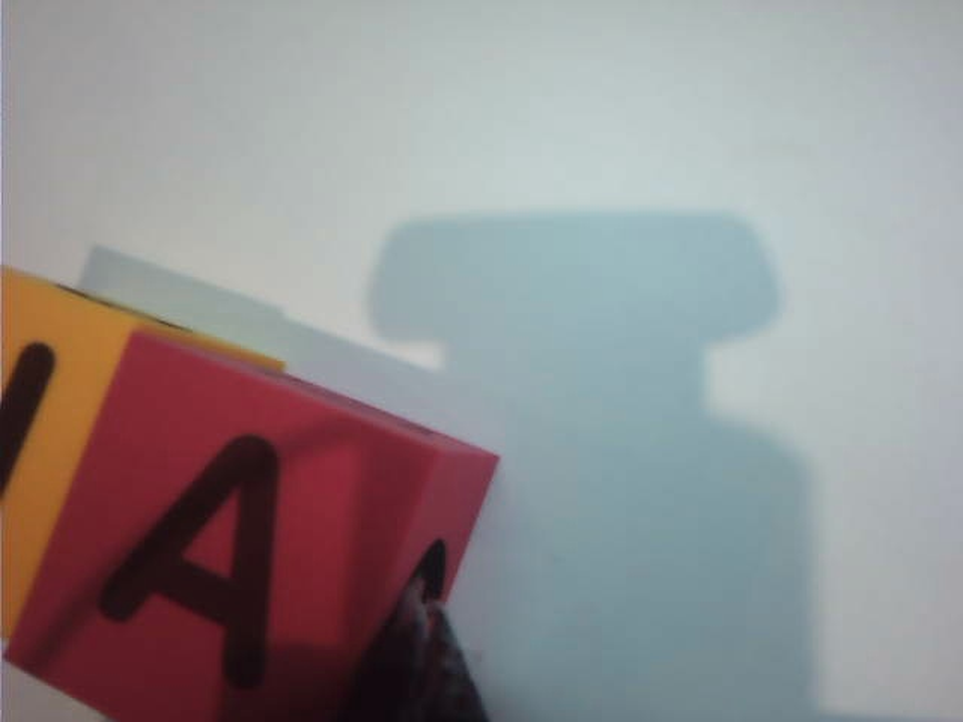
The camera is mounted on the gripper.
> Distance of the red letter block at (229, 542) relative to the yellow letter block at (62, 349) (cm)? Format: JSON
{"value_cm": 4.1}
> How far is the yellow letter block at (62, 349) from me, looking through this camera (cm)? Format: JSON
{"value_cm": 10.5}
